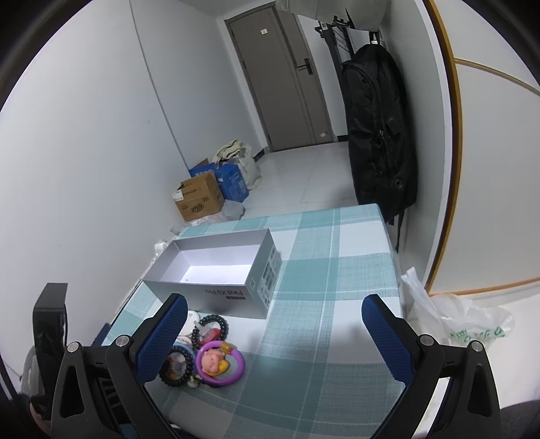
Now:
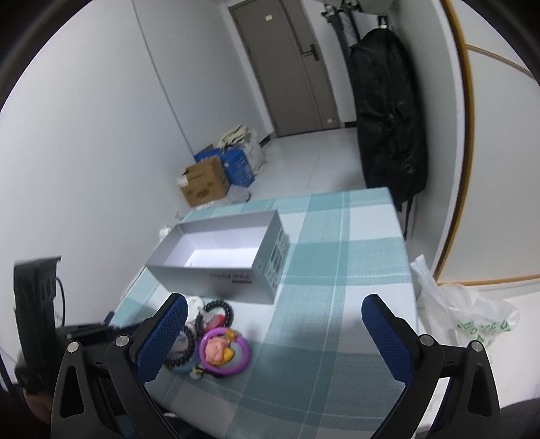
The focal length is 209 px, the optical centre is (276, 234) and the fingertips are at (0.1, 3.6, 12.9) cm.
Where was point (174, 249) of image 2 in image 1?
[171, 265]
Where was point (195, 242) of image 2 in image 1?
[190, 259]
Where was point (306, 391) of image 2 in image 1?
[297, 400]
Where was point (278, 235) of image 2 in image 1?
[270, 253]
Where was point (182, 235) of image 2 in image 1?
[177, 251]
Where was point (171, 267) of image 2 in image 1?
[167, 283]
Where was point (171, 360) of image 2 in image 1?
[168, 370]
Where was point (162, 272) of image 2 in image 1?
[159, 286]
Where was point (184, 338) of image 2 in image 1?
[179, 354]
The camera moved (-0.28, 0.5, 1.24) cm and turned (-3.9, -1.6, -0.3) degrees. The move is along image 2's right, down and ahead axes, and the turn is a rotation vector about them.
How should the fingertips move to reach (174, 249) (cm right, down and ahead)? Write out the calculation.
Match in image 1: (171, 265)
Lens distortion: too large to triangulate
Depth by eye ≈ 31.0 cm
Right of the camera ≈ -16.4 cm
Down from the camera ≈ 2.3 cm
From the fingertips = (right, down, depth) − fingertips = (-16.4, 2.3, 31.0) − (0.1, 3.6, 12.9) = (-16.5, -1.3, 18.1) cm
Between the fingers? no
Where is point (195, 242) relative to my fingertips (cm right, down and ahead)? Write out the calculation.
Match in image 1: (190, 259)
Lens distortion: small
With the camera's turn undone = (190, 259) rotated by (3.9, 1.6, 0.3) degrees = (197, 244)
Parallax in x = 197 − 195 = 2 px, too small to triangulate
Depth by eye ≈ 33.7 cm
Right of the camera ≈ -13.8 cm
Down from the camera ≈ 1.4 cm
From the fingertips = (right, down, depth) − fingertips = (-13.8, 1.4, 33.7) − (0.1, 3.6, 12.9) = (-13.9, -2.2, 20.8) cm
Between the fingers? no
